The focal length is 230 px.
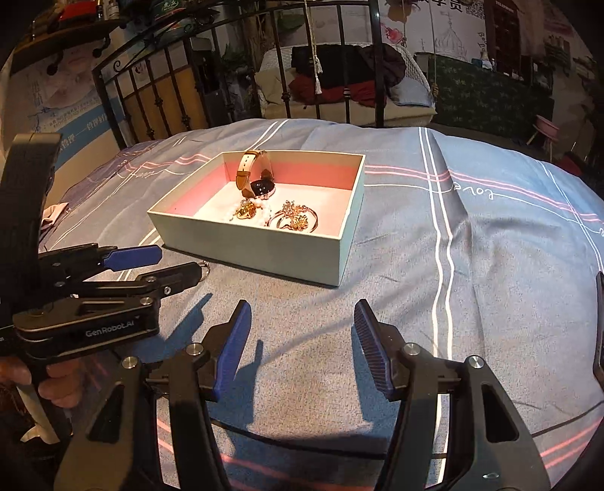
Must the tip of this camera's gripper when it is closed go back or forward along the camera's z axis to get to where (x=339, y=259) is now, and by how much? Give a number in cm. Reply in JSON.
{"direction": "forward", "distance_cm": 2.4}

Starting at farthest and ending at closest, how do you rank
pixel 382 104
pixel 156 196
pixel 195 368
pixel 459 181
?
pixel 382 104
pixel 156 196
pixel 459 181
pixel 195 368

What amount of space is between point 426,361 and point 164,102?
1.144m

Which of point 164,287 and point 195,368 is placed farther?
point 164,287

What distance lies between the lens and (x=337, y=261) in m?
0.154

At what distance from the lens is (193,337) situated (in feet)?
0.498

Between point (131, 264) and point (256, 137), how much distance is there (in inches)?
13.57

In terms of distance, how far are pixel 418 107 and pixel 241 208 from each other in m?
1.324

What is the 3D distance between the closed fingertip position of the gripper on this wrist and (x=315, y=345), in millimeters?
30

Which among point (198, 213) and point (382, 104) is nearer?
point (198, 213)

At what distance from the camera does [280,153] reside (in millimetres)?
273

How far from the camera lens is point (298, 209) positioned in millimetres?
255

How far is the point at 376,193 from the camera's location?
0.851 ft

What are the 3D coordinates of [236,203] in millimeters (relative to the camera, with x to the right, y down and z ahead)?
(-80, -51, 281)

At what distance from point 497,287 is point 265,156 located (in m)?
0.292

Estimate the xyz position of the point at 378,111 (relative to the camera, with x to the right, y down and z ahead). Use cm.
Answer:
(28.8, -49.3, 73.3)

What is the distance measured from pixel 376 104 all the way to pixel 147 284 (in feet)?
2.930

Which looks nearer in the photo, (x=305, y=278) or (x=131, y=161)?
(x=305, y=278)

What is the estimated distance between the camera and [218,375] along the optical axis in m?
0.064

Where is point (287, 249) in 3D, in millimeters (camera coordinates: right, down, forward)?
(-9, 3, 162)

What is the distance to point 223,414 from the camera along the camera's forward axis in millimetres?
104

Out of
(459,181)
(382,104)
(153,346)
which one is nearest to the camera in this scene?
(153,346)

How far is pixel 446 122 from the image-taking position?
5.662ft

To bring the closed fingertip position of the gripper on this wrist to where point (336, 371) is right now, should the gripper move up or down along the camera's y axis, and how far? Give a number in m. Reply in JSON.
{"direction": "down", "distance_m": 0.039}

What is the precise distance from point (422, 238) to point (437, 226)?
0.097 ft

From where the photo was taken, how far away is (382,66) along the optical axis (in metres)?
0.599

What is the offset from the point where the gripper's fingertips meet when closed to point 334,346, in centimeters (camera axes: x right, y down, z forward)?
(2.0, 2.8, 0.5)
